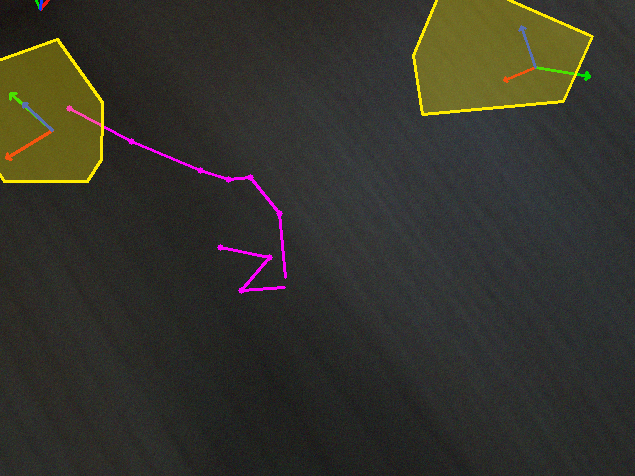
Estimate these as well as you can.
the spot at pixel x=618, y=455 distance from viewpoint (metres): 0.178
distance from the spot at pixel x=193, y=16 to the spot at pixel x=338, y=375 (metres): 0.080
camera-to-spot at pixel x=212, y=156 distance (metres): 0.197
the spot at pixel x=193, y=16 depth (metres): 0.208
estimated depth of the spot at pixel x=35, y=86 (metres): 0.204
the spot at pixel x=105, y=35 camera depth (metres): 0.207
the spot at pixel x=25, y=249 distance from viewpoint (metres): 0.192
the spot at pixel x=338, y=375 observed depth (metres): 0.183
